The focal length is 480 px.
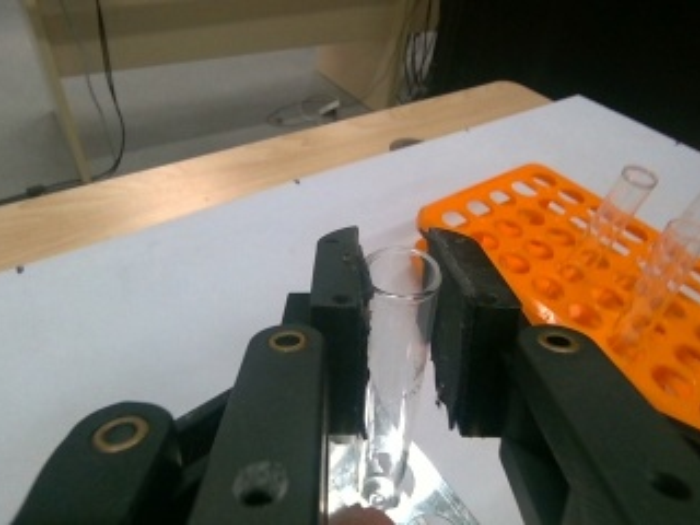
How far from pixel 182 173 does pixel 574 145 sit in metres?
0.378

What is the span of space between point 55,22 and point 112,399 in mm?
1325

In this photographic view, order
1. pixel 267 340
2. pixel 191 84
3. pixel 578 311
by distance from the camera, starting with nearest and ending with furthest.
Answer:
pixel 267 340, pixel 578 311, pixel 191 84

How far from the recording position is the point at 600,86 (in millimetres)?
1159

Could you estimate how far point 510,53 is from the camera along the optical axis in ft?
4.377

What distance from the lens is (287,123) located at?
1824 mm

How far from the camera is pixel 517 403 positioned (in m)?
0.077

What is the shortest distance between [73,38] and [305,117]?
2.807 feet

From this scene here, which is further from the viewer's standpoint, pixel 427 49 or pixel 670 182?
pixel 427 49

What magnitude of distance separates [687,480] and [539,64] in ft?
4.729

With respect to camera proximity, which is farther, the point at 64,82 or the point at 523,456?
the point at 64,82

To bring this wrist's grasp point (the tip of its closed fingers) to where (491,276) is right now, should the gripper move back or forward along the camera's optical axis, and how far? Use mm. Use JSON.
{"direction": "back", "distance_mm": 24}

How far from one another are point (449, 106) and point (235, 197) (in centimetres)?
30.3

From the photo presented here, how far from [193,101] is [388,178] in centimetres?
172.7

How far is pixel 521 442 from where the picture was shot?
76mm

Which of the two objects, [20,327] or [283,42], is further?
[283,42]

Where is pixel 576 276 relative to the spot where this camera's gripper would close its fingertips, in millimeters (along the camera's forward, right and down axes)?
(146, 114, 6)

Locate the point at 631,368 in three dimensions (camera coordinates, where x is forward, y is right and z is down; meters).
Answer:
(0.215, 0.127, 0.048)

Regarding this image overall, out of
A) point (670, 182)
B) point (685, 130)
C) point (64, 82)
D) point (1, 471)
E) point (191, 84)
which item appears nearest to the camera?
point (1, 471)

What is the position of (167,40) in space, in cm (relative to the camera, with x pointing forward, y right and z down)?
(135.3, -52.5, -63.9)

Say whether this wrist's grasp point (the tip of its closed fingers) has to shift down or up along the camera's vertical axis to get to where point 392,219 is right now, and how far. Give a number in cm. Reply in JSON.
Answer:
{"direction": "up", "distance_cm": 3.4}

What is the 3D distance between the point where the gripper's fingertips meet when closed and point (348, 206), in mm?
259

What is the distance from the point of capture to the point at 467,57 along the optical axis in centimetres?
137.9

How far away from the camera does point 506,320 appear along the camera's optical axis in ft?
0.256

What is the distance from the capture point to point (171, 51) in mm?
1381

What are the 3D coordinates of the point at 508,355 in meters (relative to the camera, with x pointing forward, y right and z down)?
(0.079, 0.026, 0.016)

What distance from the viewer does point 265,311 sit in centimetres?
28.2
